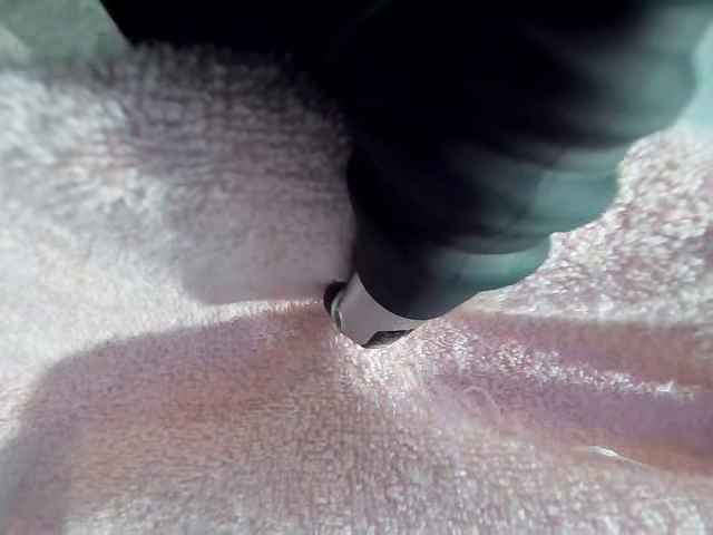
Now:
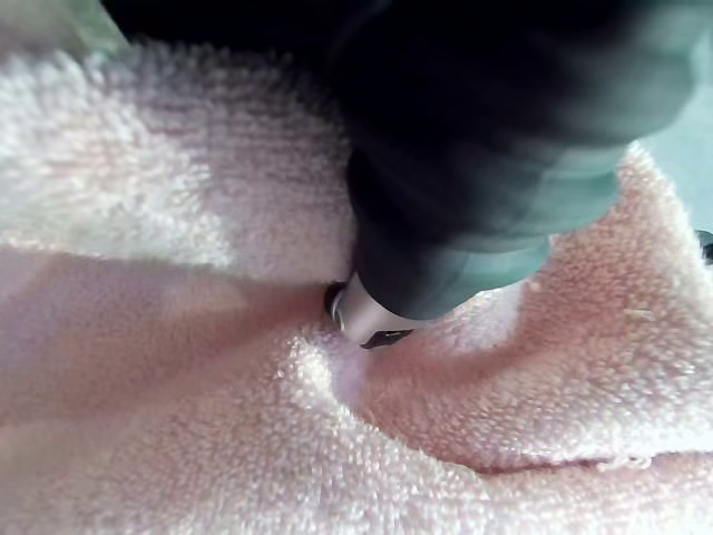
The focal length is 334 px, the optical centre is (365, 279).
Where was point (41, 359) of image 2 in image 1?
[172, 475]
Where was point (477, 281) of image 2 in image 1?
moved
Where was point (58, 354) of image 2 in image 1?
[188, 468]
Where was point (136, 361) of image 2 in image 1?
[271, 470]
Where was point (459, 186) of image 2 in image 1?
on the gripper
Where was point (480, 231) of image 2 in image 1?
on the gripper
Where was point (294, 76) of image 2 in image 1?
on the gripper
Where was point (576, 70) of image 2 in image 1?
on the gripper
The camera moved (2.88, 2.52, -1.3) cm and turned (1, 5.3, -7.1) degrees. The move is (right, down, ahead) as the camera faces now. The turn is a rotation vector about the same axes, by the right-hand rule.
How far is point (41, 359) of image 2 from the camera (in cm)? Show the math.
In image 1: (172, 475)
Lens distortion: small
Corrected for the turn = (172, 475) rotated by (-1, -5.3, 7.1) degrees = (100, 467)
Disparity in y = 467 − 359 = 108 px
Pixels from centre = 467 − 279 = 188 px
Depth = (focal length × move down − pixels from centre × move ahead) / disparity = (334 × 2.52 − 188 × (-1.3)) / 108 = (841.68 − (-244.4)) / 108 = 1086.08 / 108 = 10.1 cm
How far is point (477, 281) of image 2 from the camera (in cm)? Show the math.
In image 1: it moved, so can't triangulate
Depth ≈ 7.2 cm
